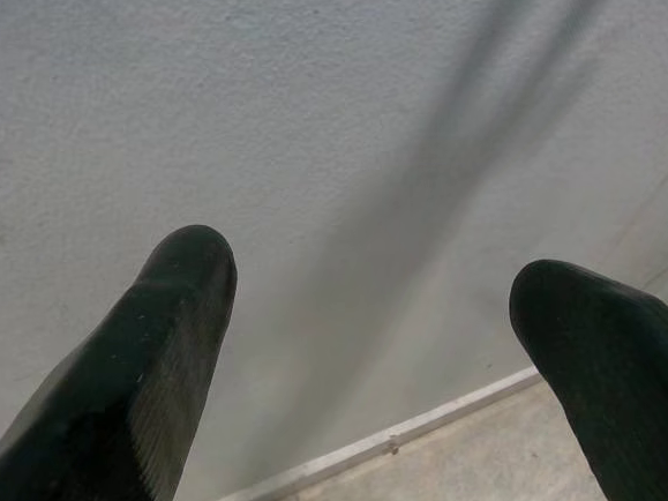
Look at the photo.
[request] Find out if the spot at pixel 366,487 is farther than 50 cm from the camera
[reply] yes
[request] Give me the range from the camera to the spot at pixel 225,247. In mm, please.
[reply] 100 mm
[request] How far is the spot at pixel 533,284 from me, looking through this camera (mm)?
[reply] 98 mm
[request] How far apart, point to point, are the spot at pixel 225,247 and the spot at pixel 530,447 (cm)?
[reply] 85 cm
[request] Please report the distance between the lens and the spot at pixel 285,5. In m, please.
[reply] 0.16 m
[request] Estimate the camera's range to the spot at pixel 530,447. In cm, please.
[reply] 80 cm
